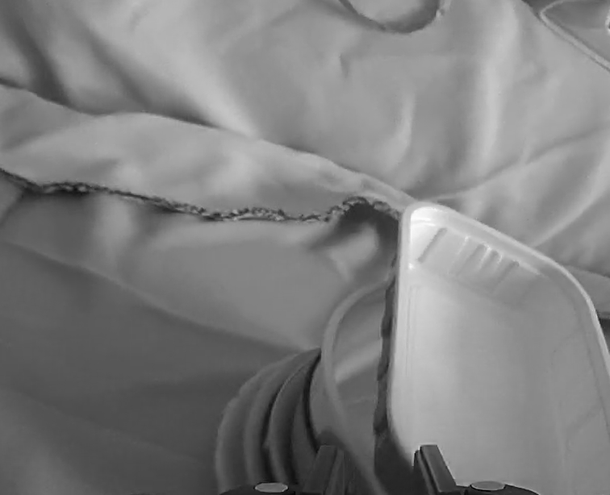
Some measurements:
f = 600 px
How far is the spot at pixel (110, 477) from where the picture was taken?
30.3 cm
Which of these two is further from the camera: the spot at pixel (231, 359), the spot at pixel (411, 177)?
the spot at pixel (411, 177)
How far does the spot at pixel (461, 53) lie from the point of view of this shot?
57.5 cm
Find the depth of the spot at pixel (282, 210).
54.6 cm
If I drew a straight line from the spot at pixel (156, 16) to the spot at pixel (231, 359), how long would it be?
34.0 cm
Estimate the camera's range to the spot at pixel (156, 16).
53.8 cm
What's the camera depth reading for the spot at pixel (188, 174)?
54.2 cm
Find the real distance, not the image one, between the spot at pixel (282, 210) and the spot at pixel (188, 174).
9.2 cm
